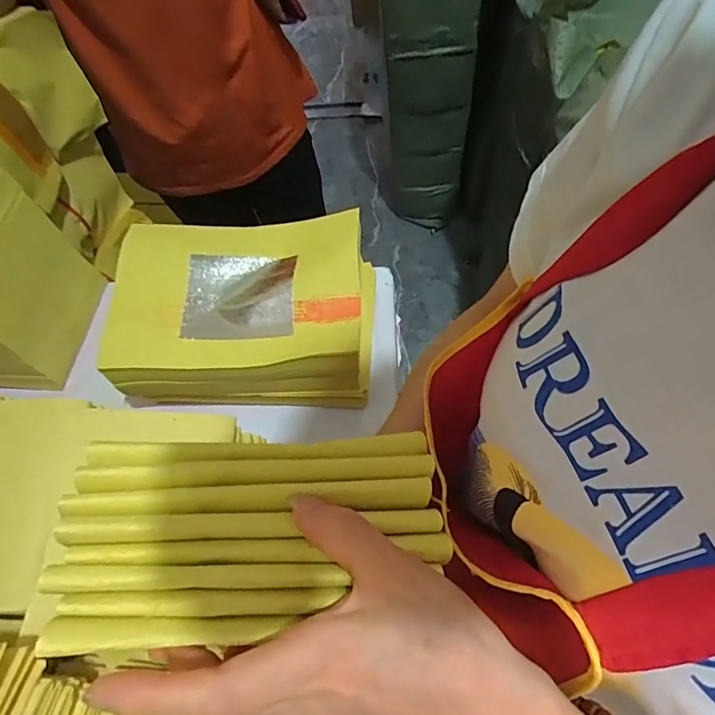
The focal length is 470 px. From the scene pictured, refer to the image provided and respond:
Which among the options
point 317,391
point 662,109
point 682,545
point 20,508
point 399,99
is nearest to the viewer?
point 682,545

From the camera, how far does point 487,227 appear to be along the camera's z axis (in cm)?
147.2

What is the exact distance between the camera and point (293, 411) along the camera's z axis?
51.8 centimetres

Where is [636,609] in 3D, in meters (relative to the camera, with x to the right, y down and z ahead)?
(0.097, 0.087, 0.159)

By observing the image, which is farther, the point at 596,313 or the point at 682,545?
the point at 596,313

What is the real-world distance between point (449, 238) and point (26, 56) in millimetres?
1436

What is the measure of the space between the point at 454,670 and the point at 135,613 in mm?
124

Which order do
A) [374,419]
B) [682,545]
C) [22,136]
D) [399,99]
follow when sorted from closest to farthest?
[682,545] → [374,419] → [22,136] → [399,99]

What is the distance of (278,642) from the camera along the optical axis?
0.546ft

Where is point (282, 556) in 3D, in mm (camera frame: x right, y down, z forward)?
(-32, 86, 205)

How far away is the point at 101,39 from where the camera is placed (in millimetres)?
736

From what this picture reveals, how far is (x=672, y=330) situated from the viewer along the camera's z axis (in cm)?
16.1

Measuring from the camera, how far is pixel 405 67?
1288 mm

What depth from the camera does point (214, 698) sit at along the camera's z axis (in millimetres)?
151

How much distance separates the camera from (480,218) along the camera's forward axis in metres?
1.52

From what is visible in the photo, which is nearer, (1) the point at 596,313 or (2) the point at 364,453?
(1) the point at 596,313

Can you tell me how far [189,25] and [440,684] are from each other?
98.1cm

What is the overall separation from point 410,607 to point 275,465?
0.09m

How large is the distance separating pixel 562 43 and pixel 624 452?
2.897ft

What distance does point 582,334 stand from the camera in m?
0.19

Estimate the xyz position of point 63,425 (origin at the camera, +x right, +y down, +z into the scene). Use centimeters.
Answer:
(-22.9, 5.4, 37.9)

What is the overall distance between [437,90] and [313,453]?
56.87 inches

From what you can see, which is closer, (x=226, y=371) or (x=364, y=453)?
(x=364, y=453)
